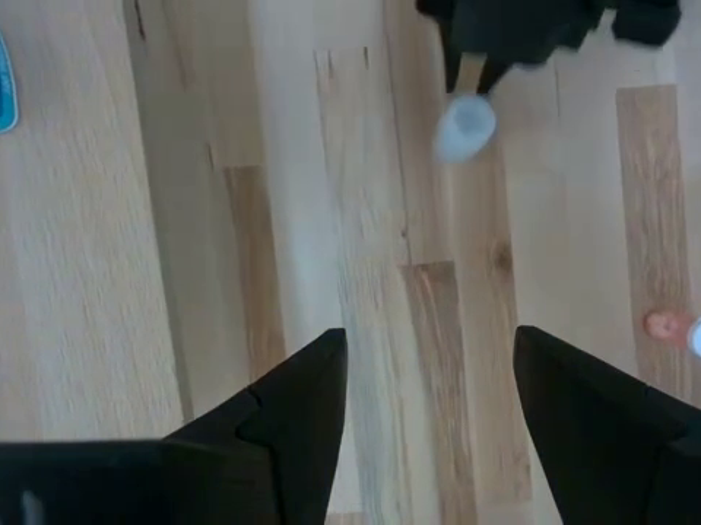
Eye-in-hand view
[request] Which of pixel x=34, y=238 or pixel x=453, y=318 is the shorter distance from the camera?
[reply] pixel x=34, y=238
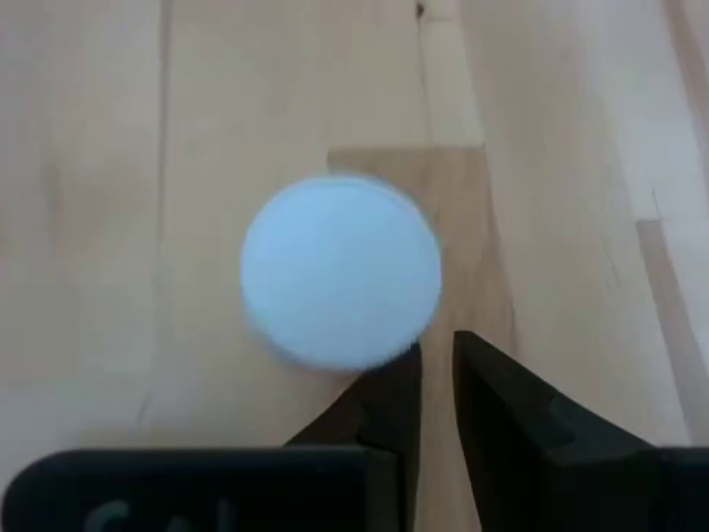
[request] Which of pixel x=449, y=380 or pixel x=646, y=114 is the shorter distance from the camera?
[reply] pixel x=449, y=380
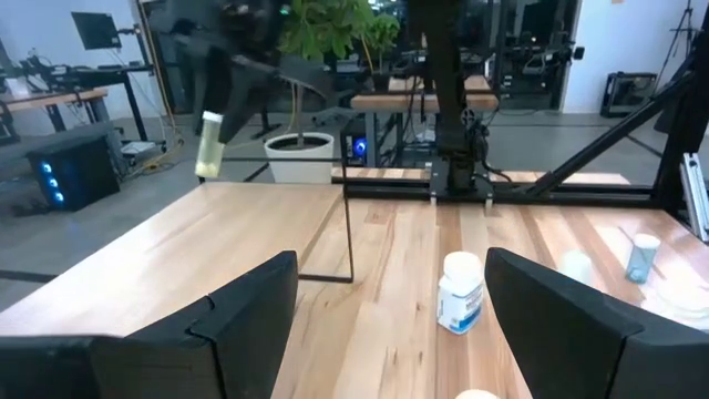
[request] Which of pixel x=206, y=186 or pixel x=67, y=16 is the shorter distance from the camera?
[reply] pixel x=206, y=186
